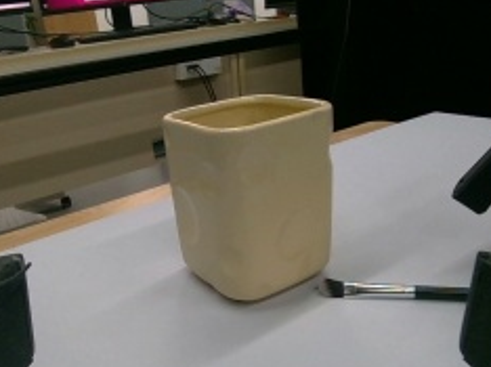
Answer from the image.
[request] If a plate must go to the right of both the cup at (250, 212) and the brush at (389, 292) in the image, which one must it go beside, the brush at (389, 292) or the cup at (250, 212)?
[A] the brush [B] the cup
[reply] [A]
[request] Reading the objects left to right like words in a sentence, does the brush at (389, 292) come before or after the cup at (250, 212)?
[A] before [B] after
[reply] [B]
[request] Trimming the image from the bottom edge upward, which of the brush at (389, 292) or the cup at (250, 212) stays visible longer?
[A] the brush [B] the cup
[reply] [B]
